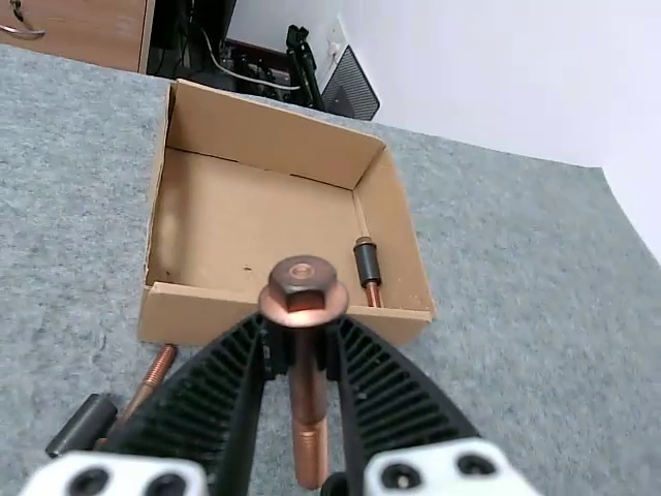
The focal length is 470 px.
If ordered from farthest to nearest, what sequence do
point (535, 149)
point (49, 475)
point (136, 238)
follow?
point (535, 149)
point (136, 238)
point (49, 475)

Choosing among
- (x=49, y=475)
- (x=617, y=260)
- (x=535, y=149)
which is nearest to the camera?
(x=49, y=475)

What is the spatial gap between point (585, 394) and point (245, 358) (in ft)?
1.347

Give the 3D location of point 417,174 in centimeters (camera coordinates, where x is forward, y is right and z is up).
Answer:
(55.5, 11.7, 8.0)

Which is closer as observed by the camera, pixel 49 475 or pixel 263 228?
pixel 49 475

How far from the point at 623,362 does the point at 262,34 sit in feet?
4.367

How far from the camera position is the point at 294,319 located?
4.44 inches

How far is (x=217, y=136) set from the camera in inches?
16.40

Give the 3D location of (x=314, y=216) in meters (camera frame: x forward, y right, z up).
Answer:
(0.442, -0.004, 0.024)

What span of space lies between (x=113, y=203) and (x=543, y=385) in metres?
0.386

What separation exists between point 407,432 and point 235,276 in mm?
297

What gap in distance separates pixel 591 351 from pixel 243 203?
1.181 feet

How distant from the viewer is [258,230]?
0.410m

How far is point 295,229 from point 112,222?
0.152m

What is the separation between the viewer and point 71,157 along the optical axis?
1.284ft

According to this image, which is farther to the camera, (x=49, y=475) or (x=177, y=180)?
(x=177, y=180)

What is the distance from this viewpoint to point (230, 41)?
146.9cm

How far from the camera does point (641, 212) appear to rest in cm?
61.3

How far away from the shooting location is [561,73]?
2.294ft

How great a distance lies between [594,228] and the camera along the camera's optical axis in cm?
59.5

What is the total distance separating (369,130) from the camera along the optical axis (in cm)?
58.0

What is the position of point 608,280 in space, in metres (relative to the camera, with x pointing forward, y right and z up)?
(0.535, 0.330, -0.044)

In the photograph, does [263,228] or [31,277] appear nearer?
[31,277]
